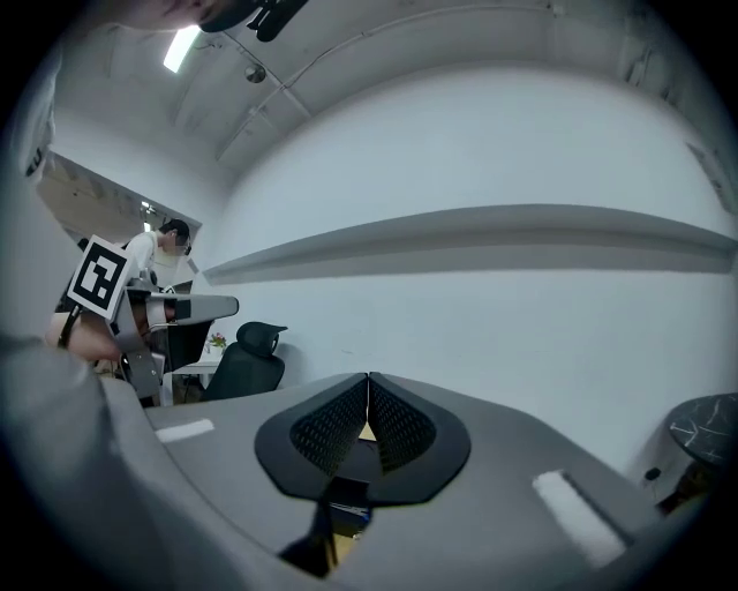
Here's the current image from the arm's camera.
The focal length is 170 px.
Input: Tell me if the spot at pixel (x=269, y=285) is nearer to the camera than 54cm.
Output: no
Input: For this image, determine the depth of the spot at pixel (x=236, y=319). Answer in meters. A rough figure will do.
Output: 1.31m
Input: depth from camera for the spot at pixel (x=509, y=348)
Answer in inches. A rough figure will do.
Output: 19in
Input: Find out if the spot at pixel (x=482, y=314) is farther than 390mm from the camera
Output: yes
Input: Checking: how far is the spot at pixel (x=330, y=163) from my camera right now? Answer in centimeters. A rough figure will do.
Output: 88cm
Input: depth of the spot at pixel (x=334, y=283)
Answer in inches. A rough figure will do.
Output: 34in
